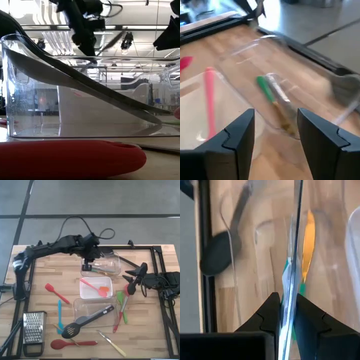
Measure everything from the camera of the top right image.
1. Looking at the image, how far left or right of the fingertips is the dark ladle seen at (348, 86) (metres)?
Around 0.190 m right.
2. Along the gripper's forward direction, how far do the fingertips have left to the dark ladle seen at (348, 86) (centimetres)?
Roughly 26.5 cm.
